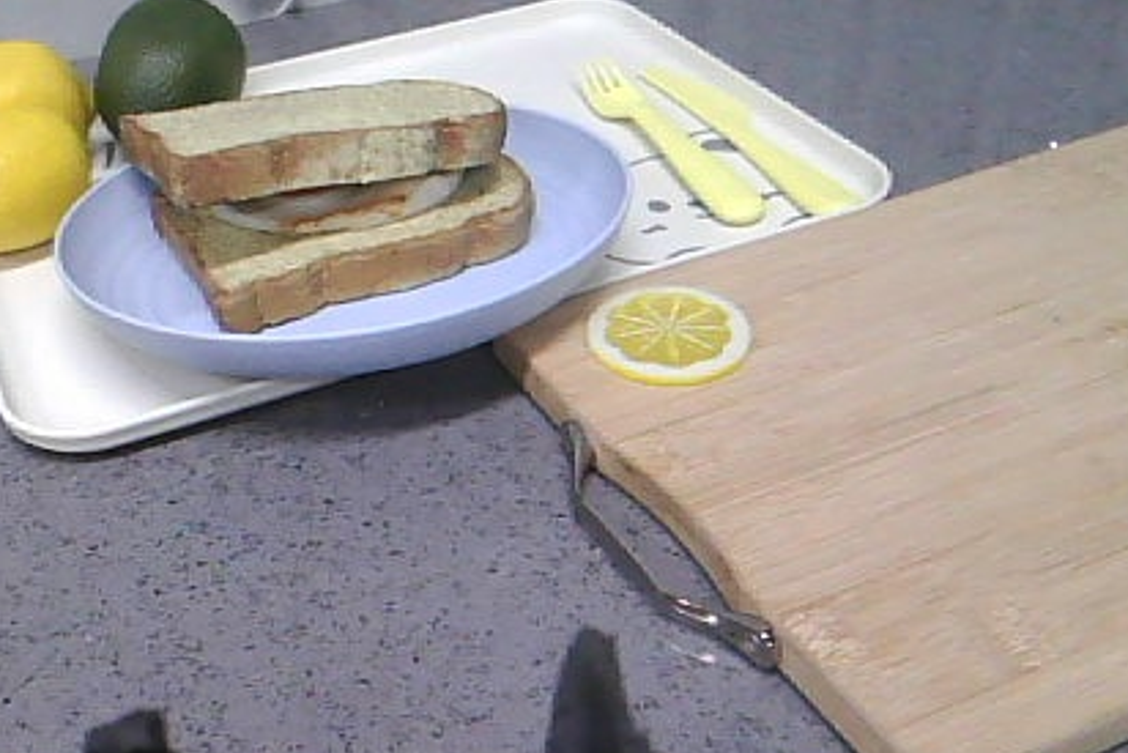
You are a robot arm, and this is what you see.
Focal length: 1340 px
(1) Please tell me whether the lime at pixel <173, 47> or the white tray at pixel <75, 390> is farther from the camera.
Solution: lime
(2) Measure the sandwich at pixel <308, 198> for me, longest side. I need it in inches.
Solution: 5.9
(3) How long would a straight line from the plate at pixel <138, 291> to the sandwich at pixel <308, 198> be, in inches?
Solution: 3.1
